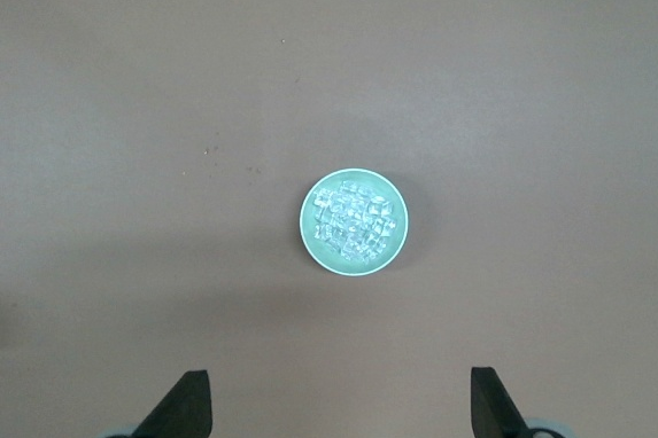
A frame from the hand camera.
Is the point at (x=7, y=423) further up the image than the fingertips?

No.

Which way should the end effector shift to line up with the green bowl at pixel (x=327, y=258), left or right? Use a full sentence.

The green bowl at pixel (x=327, y=258) lies to the gripper's left.

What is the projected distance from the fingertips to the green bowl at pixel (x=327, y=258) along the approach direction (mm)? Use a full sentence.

The axial distance from the jaws to the green bowl at pixel (x=327, y=258) is 407mm.

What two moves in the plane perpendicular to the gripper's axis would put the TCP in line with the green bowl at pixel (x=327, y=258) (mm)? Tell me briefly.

It's 40mm left and 44mm down.

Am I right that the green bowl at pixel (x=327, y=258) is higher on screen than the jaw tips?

Yes.

